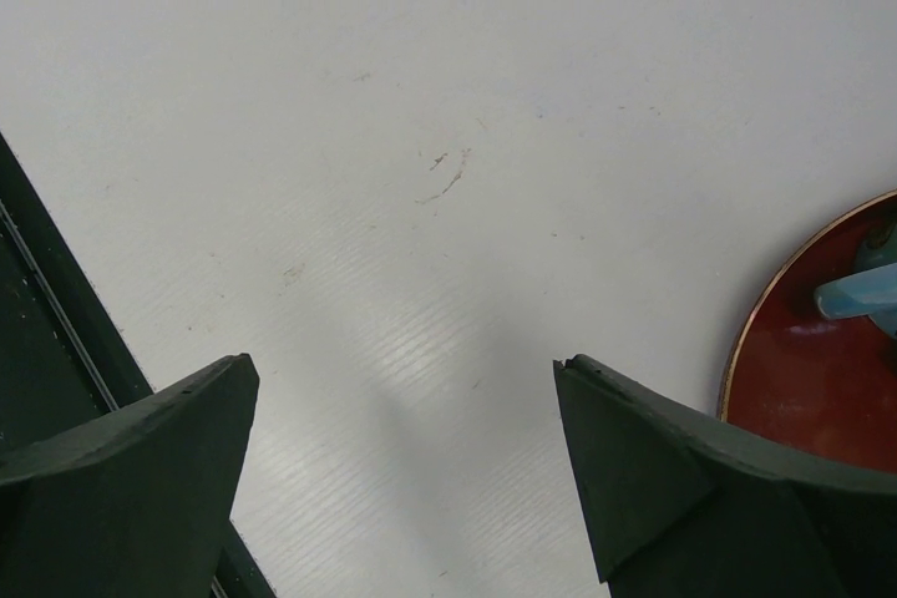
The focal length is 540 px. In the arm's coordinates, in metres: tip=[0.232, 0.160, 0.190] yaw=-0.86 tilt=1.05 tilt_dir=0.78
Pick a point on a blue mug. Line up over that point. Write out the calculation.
Blue mug: pixel (886, 293)
Where the gripper would land: (439, 382)
Gap right in the picture: about 0.204 m
Gap up in the picture: about 0.037 m
Picture right, in the arm's axes = (cos(yaw), sin(yaw)) = (cos(-0.86), sin(-0.86)) = (0.652, -0.758)
Picture up, in the arm's axes = (-sin(yaw), cos(yaw)) = (0.758, 0.652)
Move = gap right * picture right + gap up * picture up = 0.204 * (0.652, -0.758) + 0.037 * (0.758, 0.652) = (0.161, -0.131) m
New position = tip + move = (0.232, 0.160) + (0.161, -0.131) = (0.393, 0.029) m
Distance to move = sqrt(0.161^2 + (-0.131)^2) = 0.208 m
Lined up to begin with (within 0.02 m)? 0.208 >= 0.02, so no
